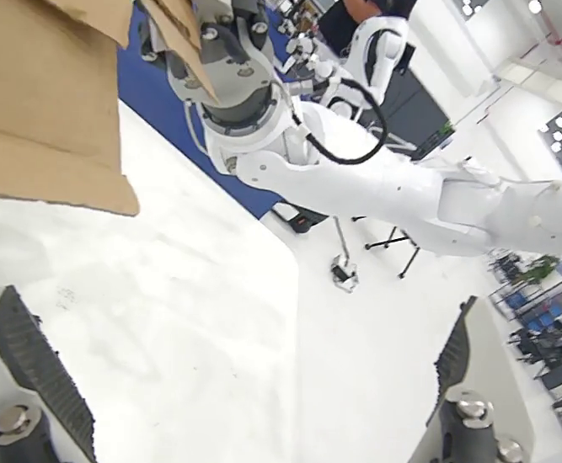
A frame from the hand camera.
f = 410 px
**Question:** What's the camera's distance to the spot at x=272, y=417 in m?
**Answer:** 0.43 m

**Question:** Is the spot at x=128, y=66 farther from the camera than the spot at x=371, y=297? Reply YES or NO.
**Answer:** NO

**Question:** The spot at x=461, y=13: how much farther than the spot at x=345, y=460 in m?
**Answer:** 4.69 m

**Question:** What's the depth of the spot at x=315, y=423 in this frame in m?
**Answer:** 1.65 m

